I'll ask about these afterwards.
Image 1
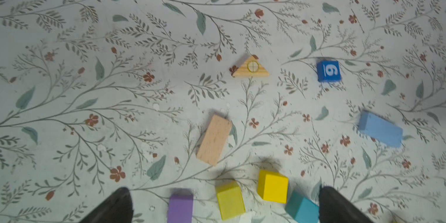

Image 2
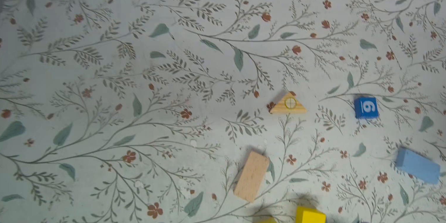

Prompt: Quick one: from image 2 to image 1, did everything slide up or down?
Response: Up

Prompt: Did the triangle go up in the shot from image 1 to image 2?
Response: No

